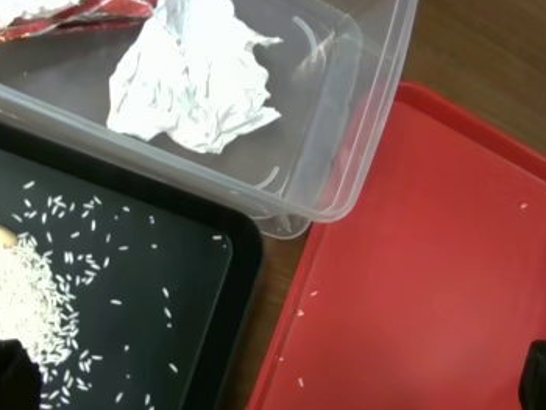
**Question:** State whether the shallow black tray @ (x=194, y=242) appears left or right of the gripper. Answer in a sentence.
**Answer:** Relative to the end effector, the shallow black tray @ (x=194, y=242) falls on the left.

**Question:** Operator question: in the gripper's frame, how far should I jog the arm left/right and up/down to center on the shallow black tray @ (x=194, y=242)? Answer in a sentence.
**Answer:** The in-plane displacement from the gripper axis to the shallow black tray @ (x=194, y=242) amounts to 5.9 cm left and 11.4 cm down.

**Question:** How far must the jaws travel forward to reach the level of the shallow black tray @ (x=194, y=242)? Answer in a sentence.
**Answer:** Along where the gripper points, the separation between its tips and the shallow black tray @ (x=194, y=242) is 22.5 cm.

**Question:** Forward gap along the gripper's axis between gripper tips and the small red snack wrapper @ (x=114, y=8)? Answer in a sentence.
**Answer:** The axial distance from the jaws to the small red snack wrapper @ (x=114, y=8) is 27.1 cm.

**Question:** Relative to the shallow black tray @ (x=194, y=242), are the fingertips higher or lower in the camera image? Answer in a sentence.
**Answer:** In the camera image, the fingertips appear lower than the shallow black tray @ (x=194, y=242).

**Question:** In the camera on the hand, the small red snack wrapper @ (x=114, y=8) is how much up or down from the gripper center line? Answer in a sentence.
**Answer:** The tool-frame vertical offset from the gripper line to the small red snack wrapper @ (x=114, y=8) comes out to 3.4 cm up.

